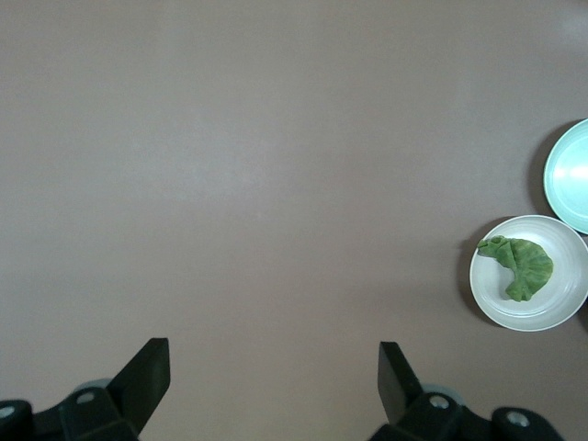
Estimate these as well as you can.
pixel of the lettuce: (522,265)
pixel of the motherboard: not in view
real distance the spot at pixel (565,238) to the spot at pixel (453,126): 26.2 cm
